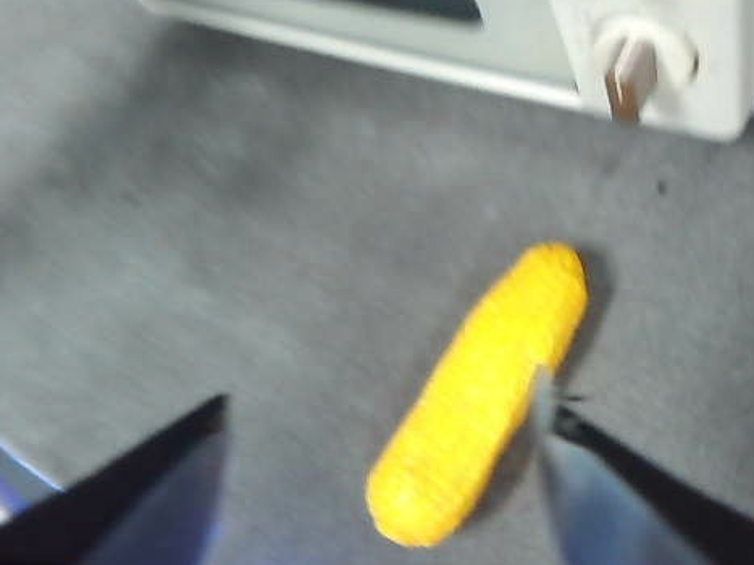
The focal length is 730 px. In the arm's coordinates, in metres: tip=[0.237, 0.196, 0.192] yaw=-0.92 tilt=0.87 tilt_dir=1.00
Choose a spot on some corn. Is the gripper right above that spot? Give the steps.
Corn: at (480, 391)
Going straight down, the gripper lands at: (551, 518)
Offset right in the picture ~ -0.018 m
Offset up in the picture ~ 0.044 m
Picture right, in the arm's axes = (cos(yaw), sin(yaw)) = (cos(-0.92), sin(-0.92)) = (0.606, -0.796)
Picture up, in the arm's axes = (-sin(yaw), cos(yaw)) = (0.796, 0.606)
Move = offset right * picture right + offset up * picture up = -0.018 * (0.606, -0.796) + 0.044 * (0.796, 0.606) = (0.024, 0.041) m
Goal = tip + move = (0.237, 0.196) + (0.024, 0.041) = (0.261, 0.237) m
Distance to move = sqrt(0.024**2 + 0.041**2) = 0.048 m
Lined up (within 0.02 m)? 0.048 >= 0.02, so no
